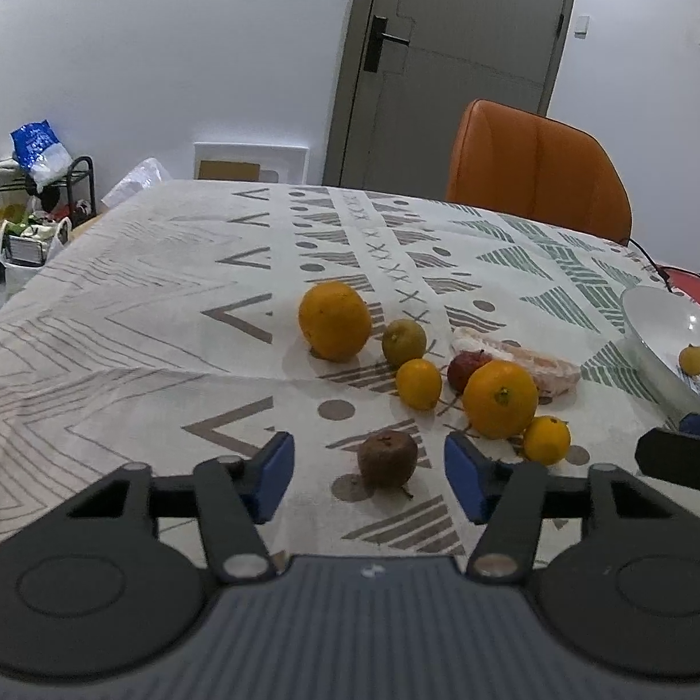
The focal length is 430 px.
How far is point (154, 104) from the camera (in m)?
1.297
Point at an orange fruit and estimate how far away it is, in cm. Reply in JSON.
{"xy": [501, 395], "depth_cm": 19.1}
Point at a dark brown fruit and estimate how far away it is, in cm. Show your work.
Pixel: (387, 457)
Edges: (357, 459), (416, 459)
Size in pixels = 416 - 357 = 59 px
Actual size ≈ 2.4 cm
Distance from the camera = focal length · actual size / size in pixels = 430 · 2.4 / 59 = 17.5 cm
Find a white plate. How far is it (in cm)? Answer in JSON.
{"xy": [664, 322], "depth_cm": 32.5}
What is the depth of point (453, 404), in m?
0.222
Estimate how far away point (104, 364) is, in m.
0.193
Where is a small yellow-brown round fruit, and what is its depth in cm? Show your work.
Pixel: (419, 380)
Edges: (410, 407), (426, 360)
Size in pixels = √((426 - 410)² + (407 - 360)²) = 50 px
Actual size ≈ 2.5 cm
Distance from the camera = focal length · actual size / size in pixels = 430 · 2.5 / 50 = 21.5 cm
